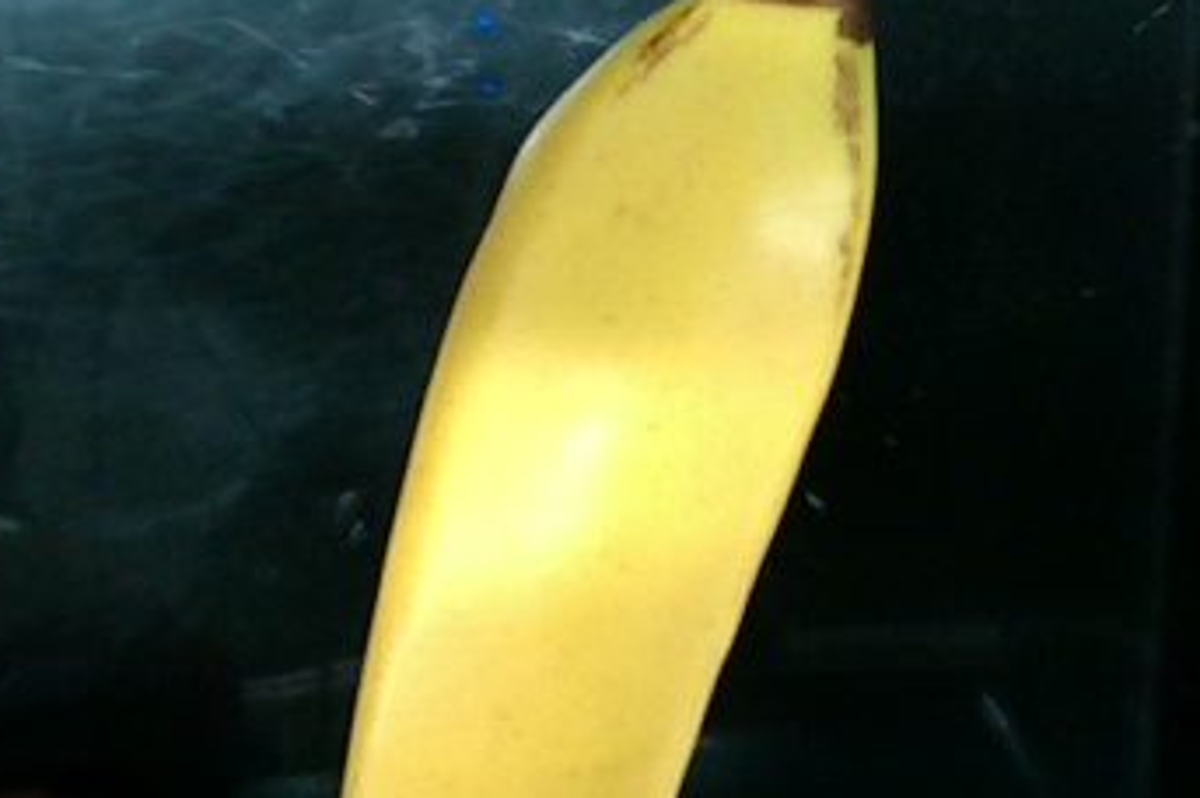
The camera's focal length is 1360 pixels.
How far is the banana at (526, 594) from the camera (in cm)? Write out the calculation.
Actual span: about 3.0 cm
Edges: (386, 557), (731, 649)
Span in the image = sqrt((731 - 386)^2 + (649 - 557)^2) = 357 px
Distance from the camera = focal length * actual span / span in the image = 1360 * 3.0 / 357 = 11.4 cm
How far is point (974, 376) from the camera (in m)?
0.239
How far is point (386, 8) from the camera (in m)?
0.212
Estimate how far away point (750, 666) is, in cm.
25.7
